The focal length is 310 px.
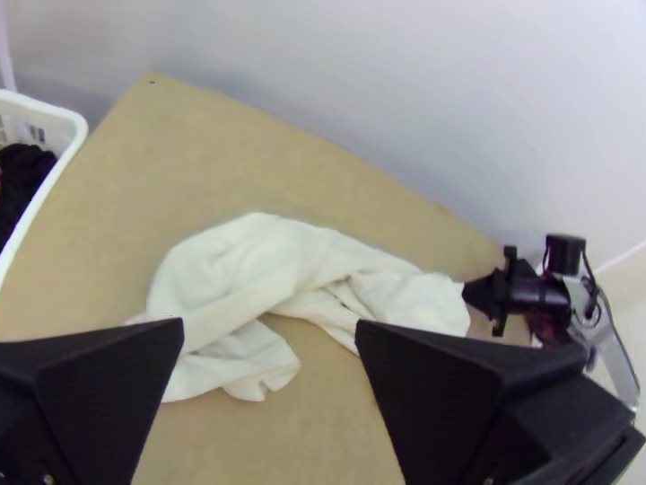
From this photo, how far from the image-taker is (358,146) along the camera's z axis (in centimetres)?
57.8

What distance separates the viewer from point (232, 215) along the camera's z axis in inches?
14.22

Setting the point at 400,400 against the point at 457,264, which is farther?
the point at 457,264

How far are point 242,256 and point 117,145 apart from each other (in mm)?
234

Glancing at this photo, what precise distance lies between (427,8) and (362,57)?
0.137 metres

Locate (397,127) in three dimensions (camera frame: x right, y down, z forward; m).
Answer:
(0.141, -0.209, 0.531)

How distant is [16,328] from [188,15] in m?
0.489

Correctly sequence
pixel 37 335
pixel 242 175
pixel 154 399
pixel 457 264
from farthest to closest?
1. pixel 457 264
2. pixel 242 175
3. pixel 37 335
4. pixel 154 399

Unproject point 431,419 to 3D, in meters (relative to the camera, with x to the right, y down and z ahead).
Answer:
(0.030, 0.044, 0.067)

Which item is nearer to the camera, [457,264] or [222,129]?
[222,129]

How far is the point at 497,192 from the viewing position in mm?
630

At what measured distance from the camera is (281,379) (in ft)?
0.993

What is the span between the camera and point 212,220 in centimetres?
34.5

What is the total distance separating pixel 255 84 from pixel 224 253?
1.136 ft

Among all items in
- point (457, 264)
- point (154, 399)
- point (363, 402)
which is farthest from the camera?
point (457, 264)

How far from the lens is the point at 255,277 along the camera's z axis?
0.284 metres

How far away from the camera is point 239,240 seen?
28.7cm

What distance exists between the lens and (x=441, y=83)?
44.2 cm

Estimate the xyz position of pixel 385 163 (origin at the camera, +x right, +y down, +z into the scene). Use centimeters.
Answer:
(13.0, -15.7, 60.7)

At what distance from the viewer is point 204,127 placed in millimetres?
397

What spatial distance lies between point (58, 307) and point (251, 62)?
1.476 feet

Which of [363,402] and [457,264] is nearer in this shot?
[363,402]

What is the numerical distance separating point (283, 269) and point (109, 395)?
245 millimetres
